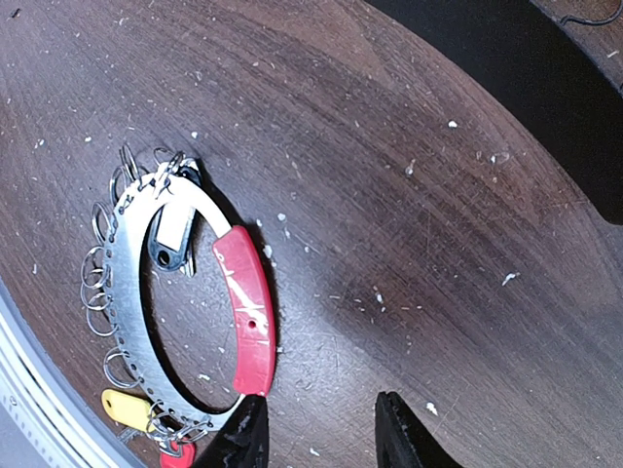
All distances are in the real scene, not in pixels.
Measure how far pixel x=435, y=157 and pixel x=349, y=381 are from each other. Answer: 10.2 cm or so.
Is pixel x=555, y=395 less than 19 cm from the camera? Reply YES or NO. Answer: YES.
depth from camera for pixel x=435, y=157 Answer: 12.1 cm from the camera.
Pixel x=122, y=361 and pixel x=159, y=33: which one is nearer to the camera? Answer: Closer: pixel x=159, y=33
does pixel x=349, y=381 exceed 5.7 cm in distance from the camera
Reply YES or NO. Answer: YES.
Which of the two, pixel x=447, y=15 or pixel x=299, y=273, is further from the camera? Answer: It would be pixel x=299, y=273.
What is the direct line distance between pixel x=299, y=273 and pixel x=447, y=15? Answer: I'd say 10.8 cm.
